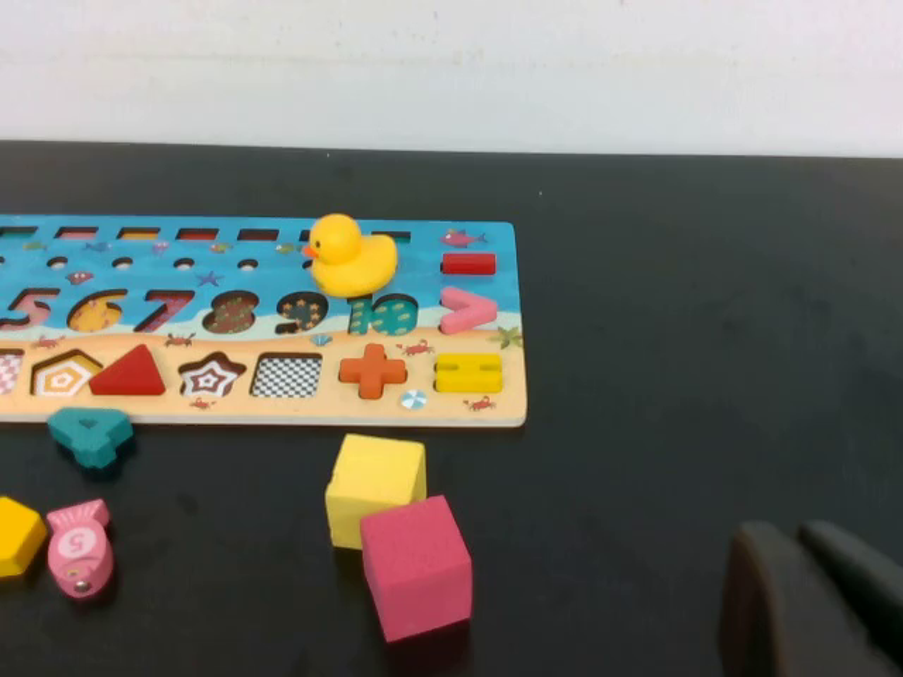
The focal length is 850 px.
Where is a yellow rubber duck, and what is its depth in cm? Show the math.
Pixel: (356, 264)
Edge pixels: (310, 242), (388, 280)
Apparent size = √((388 − 310)² + (280 − 242)²) = 87 px
Actual size ≈ 4.3 cm
Depth = focal length × actual size ÷ apparent size = 850 × 4.3 ÷ 87 = 42.0 cm
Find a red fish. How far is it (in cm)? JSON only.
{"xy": [456, 239], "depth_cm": 46.8}
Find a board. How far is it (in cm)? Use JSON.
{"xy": [217, 295], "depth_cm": 43.0}
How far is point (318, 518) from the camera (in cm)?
33.3
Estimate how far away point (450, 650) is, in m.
0.29
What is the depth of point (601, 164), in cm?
53.4
